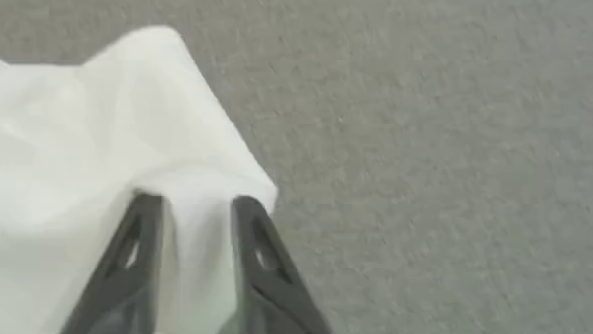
In this picture, how far from the camera is the spot at column 279, row 116? Use mm. Tell me briefly.
=> Looks like 188mm.
Is the distance from the camera to the spot at column 560, row 4 greater than the distance to the spot at column 494, row 191?
=> yes
Tell me the distance from the viewpoint to the spot at column 305, row 77. Use mm. Tell me briefly.
=> 196mm or so.
